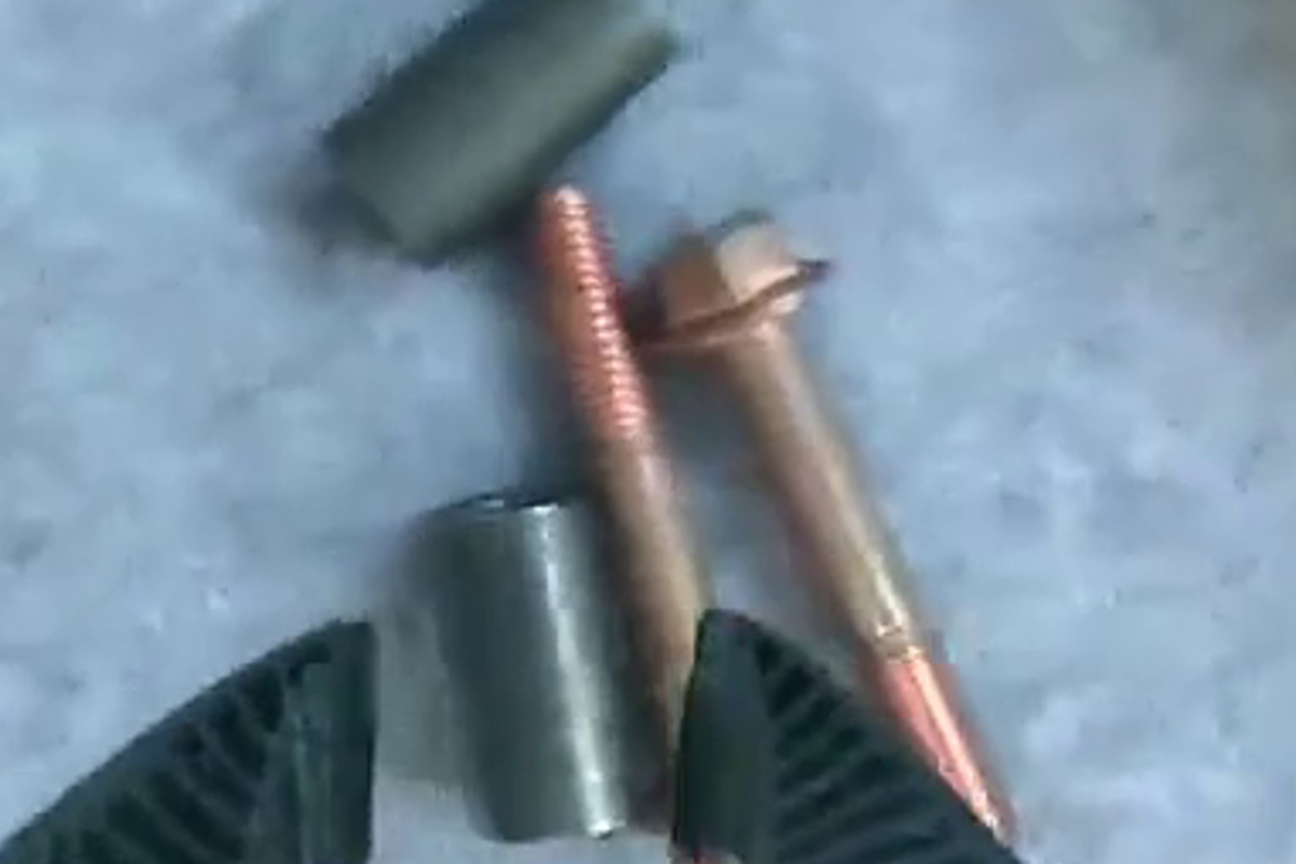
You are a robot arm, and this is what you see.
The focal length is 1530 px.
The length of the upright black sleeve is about four centimetres.
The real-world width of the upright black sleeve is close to two centimetres.
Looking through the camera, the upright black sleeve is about sixteen centimetres away.
